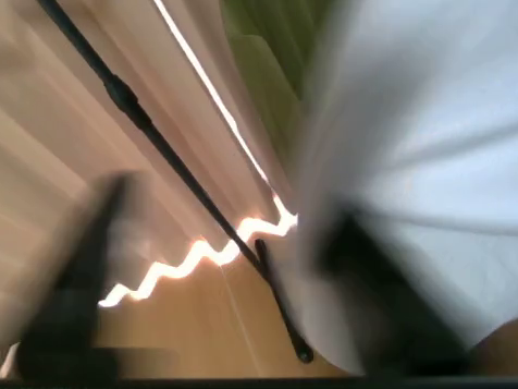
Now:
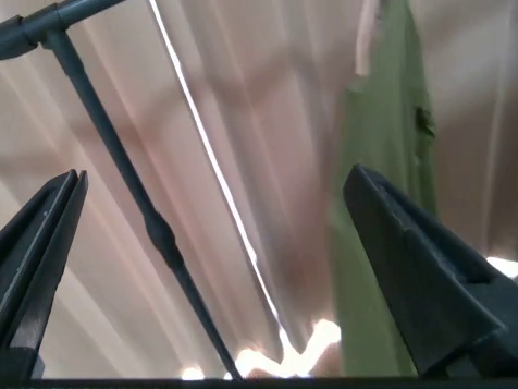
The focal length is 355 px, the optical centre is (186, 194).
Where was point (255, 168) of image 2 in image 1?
[217, 29]
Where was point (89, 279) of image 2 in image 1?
[84, 170]
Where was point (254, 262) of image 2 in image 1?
[236, 129]
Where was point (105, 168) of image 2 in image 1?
[64, 52]
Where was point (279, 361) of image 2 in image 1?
[279, 222]
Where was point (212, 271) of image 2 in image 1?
[198, 145]
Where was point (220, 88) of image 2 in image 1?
out of view
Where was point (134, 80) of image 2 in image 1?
out of view
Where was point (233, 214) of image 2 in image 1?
[205, 83]
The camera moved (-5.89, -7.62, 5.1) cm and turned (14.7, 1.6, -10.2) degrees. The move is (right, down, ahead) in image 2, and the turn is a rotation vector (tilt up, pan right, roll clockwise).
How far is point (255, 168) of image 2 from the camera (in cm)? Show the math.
Same point in image 1: (217, 29)
Lens distortion: small
Without the rotation = (217, 29) rotated by (-14.7, -1.6, 10.2) degrees = (224, 136)
Disparity in y = 136 − 168 = -32 px
Pixels from centre = 136 − 194 = -58 px
Depth = (focal length × move down − pixels from centre × move ahead) / disparity = (355 × (-7.62) − (-58) × 5.1) / (-32) = (-2705.1 − (-295.8)) / (-32) = -2409.3 / (-32) = 75.3 cm
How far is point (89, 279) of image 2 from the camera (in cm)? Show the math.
Same point in image 1: (84, 170)
Lens distortion: small
Without the rotation = (84, 170) rotated by (-14.7, -1.6, 10.2) degrees = (70, 242)
Disparity in y = 242 − 279 = -37 px
Pixels from centre = 242 − 194 = 48 px
Depth = (focal length × move down − pixels from centre × move ahead) / disparity = (355 × (-7.62) − 48 × 5.1) / (-37) = (-2705.1 − 244.8) / (-37) = -2949.9 / (-37) = 79.7 cm
